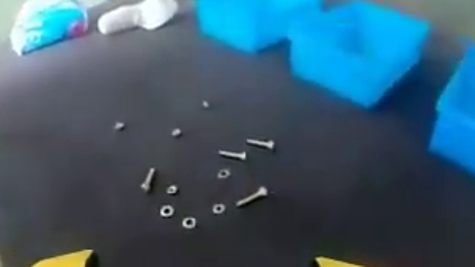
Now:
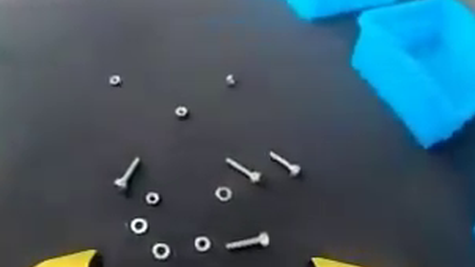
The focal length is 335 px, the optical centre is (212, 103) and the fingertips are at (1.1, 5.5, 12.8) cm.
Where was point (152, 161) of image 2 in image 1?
[164, 167]
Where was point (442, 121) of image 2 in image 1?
[375, 85]
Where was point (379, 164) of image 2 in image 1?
[335, 129]
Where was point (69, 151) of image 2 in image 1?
[96, 180]
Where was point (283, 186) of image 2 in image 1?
[265, 160]
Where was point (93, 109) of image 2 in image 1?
[106, 150]
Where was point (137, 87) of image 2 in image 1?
[137, 126]
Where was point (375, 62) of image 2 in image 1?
[308, 60]
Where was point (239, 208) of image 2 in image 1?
[238, 180]
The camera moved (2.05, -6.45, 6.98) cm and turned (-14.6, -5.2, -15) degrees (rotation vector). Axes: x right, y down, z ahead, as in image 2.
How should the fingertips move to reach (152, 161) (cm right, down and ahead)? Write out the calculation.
Match in image 1: (164, 167)
Lens distortion: small
Corrected for the turn = (164, 167) rotated by (14.6, 5.2, 15) degrees = (191, 71)
Disparity in y = 71 − 161 = -90 px
Pixels from centre = 71 − 103 = -32 px
Depth = (focal length × move down − pixels from centre × move ahead) ÷ disparity = (335 × (-6.45) − (-32) × 6.98) ÷ (-90) = (-2160.75 − (-223.36)) ÷ (-90) = -1937.39 ÷ (-90) = 21.5 cm
Right of the camera = (x − centre x) × depth ÷ focal length = (152 − 212) × 21.5 ÷ 335 = -3.9 cm
Down from the camera = (y − centre y) × depth ÷ focal length = (161 − 103) × 21.5 ÷ 335 = 3.7 cm
From the fingertips = (right, down, depth) − fingertips = (-3.9, 3.7, 21.5) − (1.1, 5.5, 12.8) = (-5.0, -1.8, 8.7) cm
If I closed now, would that point be between the fingertips? no
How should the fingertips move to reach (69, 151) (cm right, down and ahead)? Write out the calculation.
Match in image 1: (96, 180)
Lens distortion: large, but it mostly cancels out here
Corrected for the turn = (96, 180) rotated by (14.6, 5.2, 15) degrees = (126, 66)
Disparity in y = 66 − 151 = -85 px
Pixels from centre = 66 − 103 = -37 px
Depth = (focal length × move down − pixels from centre × move ahead) ÷ disparity = (335 × (-6.45) − (-37) × 6.98) ÷ (-85) = (-2160.75 − (-258.26)) ÷ (-85) = -1902.49 ÷ (-85) = 22.4 cm
Right of the camera ≈ -10.3 cm
Down from the camera ≈ 3.5 cm
From the fingertips = (right, down, depth) − fingertips = (-10.3, 3.5, 22.4) − (1.1, 5.5, 12.8) = (-11.4, -2.0, 9.6) cm
If I closed now, would that point be between the fingertips? no
